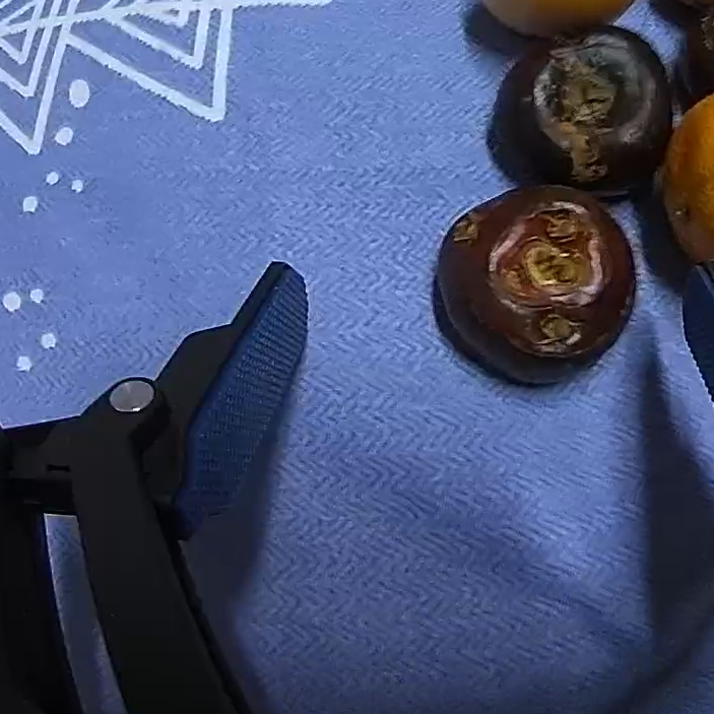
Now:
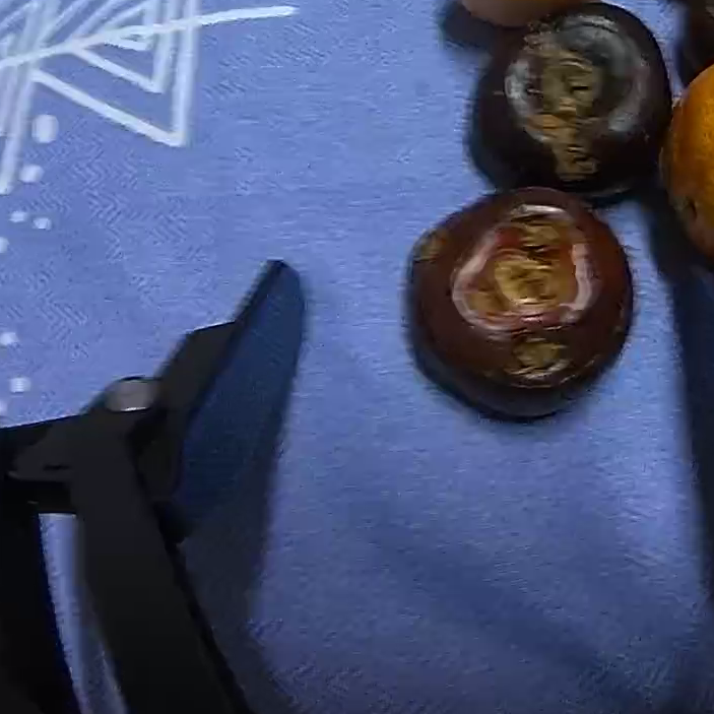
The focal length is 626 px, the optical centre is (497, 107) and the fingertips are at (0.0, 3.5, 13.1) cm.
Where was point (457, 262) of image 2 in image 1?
[493, 244]
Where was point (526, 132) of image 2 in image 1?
[548, 136]
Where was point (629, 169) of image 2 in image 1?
[631, 174]
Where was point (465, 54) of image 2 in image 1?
[489, 58]
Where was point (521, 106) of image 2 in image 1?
[545, 112]
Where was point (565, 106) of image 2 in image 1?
[582, 115]
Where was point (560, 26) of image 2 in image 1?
[581, 44]
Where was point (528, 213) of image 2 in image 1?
[554, 208]
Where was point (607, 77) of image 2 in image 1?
[620, 93]
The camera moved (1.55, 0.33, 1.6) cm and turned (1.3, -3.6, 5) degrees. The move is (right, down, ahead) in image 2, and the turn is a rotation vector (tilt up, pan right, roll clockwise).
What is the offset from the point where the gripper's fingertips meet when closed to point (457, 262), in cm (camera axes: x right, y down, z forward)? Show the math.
In image 1: (493, 244)
Lens distortion: small
Without the rotation = (493, 244) rotated by (-1.3, 3.6, -5) degrees = (545, 257)
Disparity in x = 545 − 457 = 88 px
Pixels from centre = 545 − 497 = 48 px
Depth = (focal length × move right − pixels from centre × move ahead) / disparity = (626 × 1.55 − 48 × 1.6) / 88 = (970.3 − 76.8) / 88 = 893.5 / 88 = 10.2 cm
Right of the camera = (x − centre x) × depth / focal length = (457 − 497) × 10.2 / 626 = -0.7 cm
Down from the camera = (y − centre y) × depth / focal length = (262 − 107) × 10.2 / 626 = 2.5 cm
Offset = (right, down, depth) − fingertips = (-0.7, 2.5, 10.2) − (0.0, 3.5, 13.1) = (-0.7, -1.0, -2.9) cm
Would the fingertips close on that exact spot? maybe
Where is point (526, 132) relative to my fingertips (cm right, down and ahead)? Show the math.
In image 1: (548, 136)
Lens distortion: small
Without the rotation = (548, 136) rotated by (-1.3, 3.6, -5) degrees = (591, 144)
Disparity in x = 591 − 526 = 65 px
Pixels from centre = 591 − 497 = 94 px
Depth = (focal length × move right − pixels from centre × move ahead) / disparity = (626 × 1.55 − 94 × 1.6) / 65 = (970.3 − 150.4) / 65 = 819.9 / 65 = 12.6 cm
Right of the camera = (x − centre x) × depth / focal length = (526 − 497) × 12.6 / 626 = 0.6 cm
Down from the camera = (y − centre y) × depth / focal length = (132 − 107) × 12.6 / 626 = 0.5 cm
Offset = (right, down, depth) − fingertips = (0.6, 0.5, 12.6) − (0.0, 3.5, 13.1) = (0.6, -3.0, -0.5) cm
Would the fingertips close on that exact spot? no
